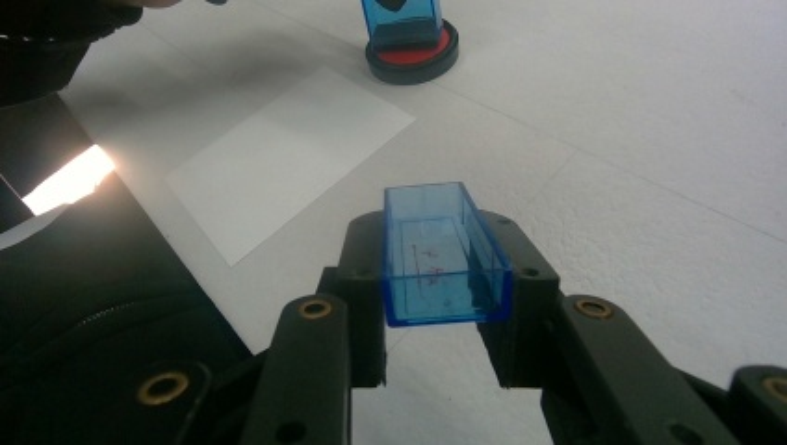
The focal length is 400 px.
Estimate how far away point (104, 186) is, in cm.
28.7
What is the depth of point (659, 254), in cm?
18.6
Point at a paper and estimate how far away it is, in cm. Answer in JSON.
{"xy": [253, 180], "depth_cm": 26.2}
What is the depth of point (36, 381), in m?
0.193
